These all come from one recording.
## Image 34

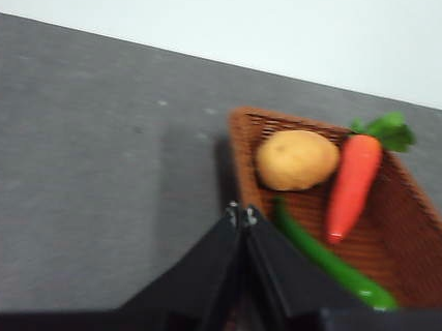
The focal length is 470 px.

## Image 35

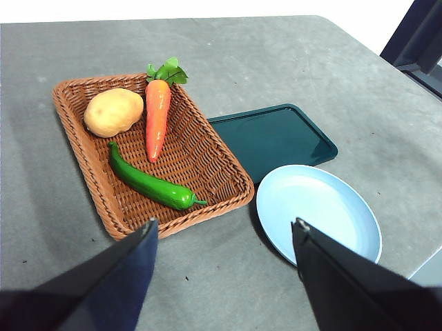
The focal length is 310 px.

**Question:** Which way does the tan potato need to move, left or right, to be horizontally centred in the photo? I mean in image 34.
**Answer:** left

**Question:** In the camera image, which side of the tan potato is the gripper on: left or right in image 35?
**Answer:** right

